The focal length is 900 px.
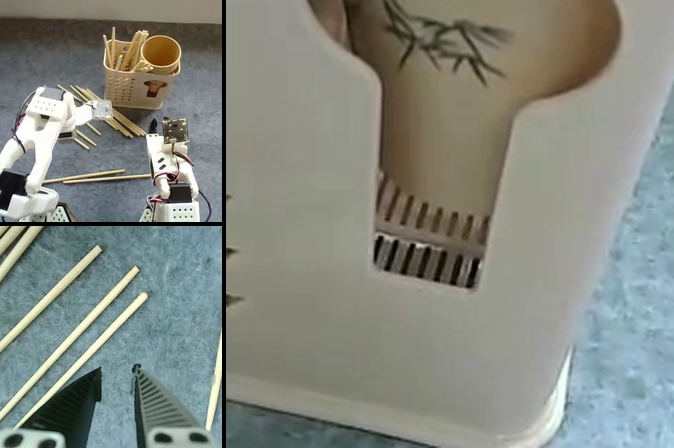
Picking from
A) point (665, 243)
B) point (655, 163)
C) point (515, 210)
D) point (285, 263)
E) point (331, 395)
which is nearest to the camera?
point (515, 210)

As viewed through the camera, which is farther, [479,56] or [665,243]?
[665,243]

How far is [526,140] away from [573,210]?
0.02m

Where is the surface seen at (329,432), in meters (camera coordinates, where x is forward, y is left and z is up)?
(0.220, 0.030, -0.052)

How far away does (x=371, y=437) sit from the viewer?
0.723ft

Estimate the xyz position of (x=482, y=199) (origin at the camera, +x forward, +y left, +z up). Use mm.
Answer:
(172, -6, 5)

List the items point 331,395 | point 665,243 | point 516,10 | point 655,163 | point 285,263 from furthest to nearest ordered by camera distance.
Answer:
point 655,163 > point 665,243 > point 331,395 > point 285,263 > point 516,10

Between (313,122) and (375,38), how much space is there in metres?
0.02

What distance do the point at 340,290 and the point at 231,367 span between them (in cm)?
4.8

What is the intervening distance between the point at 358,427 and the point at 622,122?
10.9 centimetres

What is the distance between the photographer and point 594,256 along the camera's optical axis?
7.06 inches

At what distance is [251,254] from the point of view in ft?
0.63

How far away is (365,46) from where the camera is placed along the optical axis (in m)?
0.16

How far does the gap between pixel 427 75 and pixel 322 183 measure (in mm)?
32

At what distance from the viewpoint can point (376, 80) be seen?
0.15 metres

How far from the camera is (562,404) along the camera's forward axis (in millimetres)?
230

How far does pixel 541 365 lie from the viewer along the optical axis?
200 mm

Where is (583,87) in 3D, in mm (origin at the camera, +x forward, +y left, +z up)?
(147, -21, 22)

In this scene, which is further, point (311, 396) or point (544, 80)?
point (311, 396)

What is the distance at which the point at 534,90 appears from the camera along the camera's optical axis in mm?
153

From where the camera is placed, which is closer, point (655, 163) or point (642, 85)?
point (642, 85)

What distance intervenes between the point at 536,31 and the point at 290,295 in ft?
0.28

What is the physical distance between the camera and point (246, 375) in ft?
0.73
